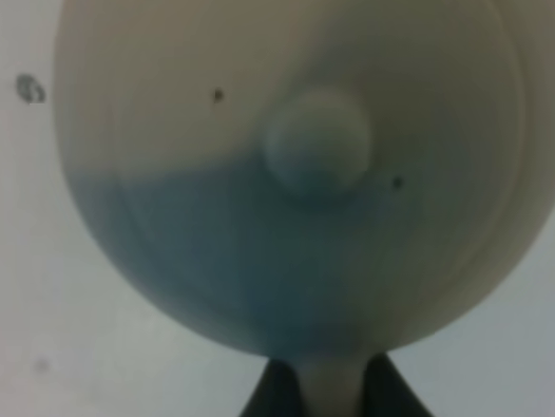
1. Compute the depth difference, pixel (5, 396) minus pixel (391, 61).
Around 3.1 cm deeper.
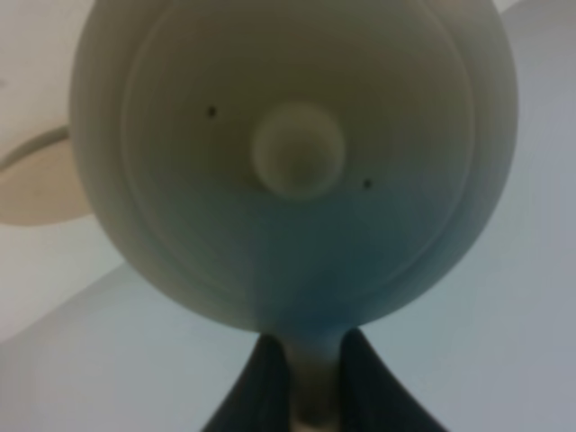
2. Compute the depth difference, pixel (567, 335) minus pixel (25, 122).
Around 17.1 cm deeper.
